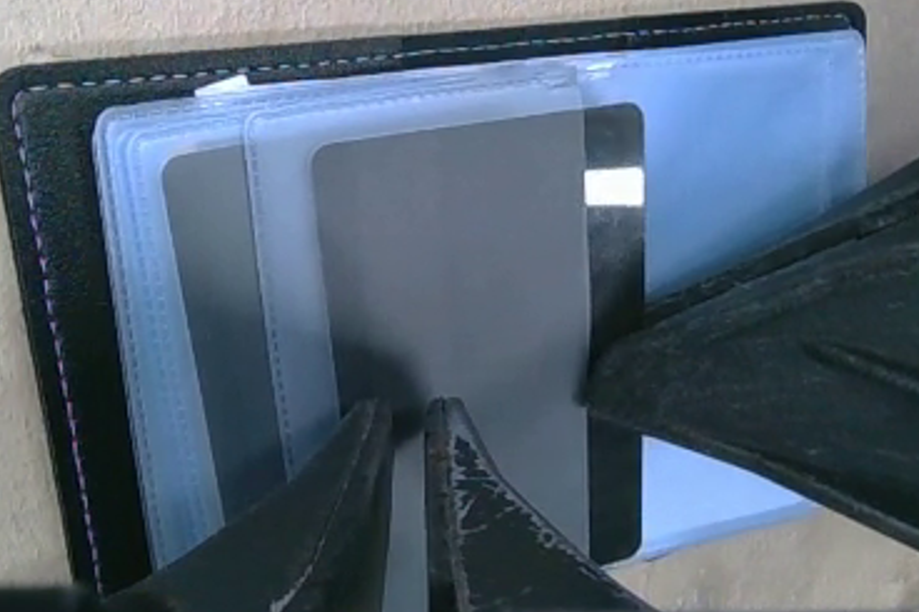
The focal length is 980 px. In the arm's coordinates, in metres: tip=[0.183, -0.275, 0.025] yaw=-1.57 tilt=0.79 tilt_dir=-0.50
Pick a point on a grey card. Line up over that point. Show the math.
Grey card: pixel (450, 226)
Spot straight below the gripper: (369, 395)
Gap right in the image ~ 0.010 m
Gap up in the image ~ 0.028 m
Image right, in the arm's axes = (cos(yaw), sin(yaw)) = (cos(-1.57), sin(-1.57)) = (0.001, -1.000)
Image up, in the arm's axes = (-sin(yaw), cos(yaw)) = (1.000, 0.001)
Move = gap right * image right + gap up * image up = 0.010 * (0.001, -1.000) + 0.028 * (1.000, 0.001) = (0.028, -0.010) m
Goal = tip + move = (0.183, -0.275) + (0.028, -0.010) = (0.211, -0.285) m
Distance to move = sqrt(0.028**2 + (-0.010)**2) = 0.030 m
Lined up already (within 0.02 m)? 0.030 >= 0.02, so no
